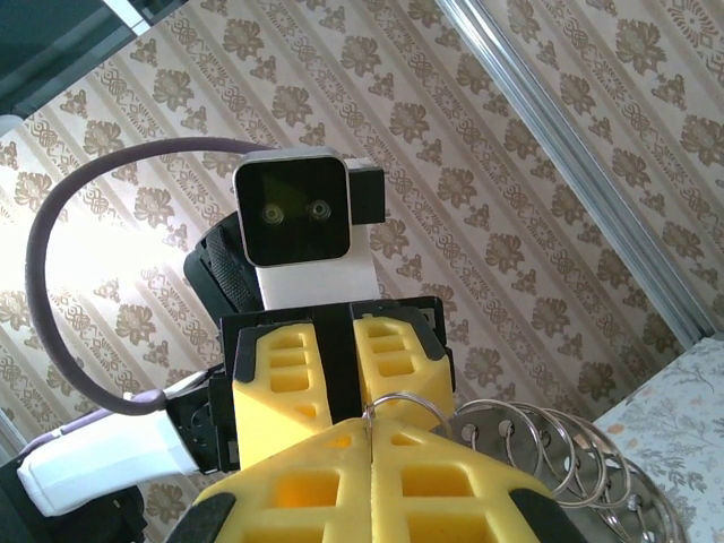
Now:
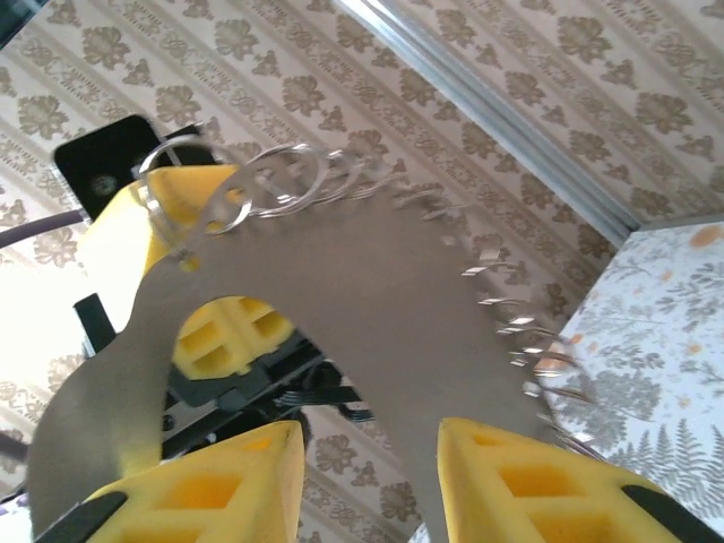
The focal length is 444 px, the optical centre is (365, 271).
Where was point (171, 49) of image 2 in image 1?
[300, 52]
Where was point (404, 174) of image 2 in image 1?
[486, 220]
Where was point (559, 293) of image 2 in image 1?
[609, 375]
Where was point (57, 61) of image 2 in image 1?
[198, 43]
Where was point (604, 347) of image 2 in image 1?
[644, 448]
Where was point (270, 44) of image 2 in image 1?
[391, 67]
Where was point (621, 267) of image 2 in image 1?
[683, 370]
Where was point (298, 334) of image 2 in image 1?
hidden
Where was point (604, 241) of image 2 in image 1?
[671, 337]
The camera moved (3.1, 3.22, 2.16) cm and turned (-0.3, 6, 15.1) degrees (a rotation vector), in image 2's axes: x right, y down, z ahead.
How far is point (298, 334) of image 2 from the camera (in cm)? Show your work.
Same point in image 1: hidden, so can't triangulate
Estimated depth ≈ 14.1 cm
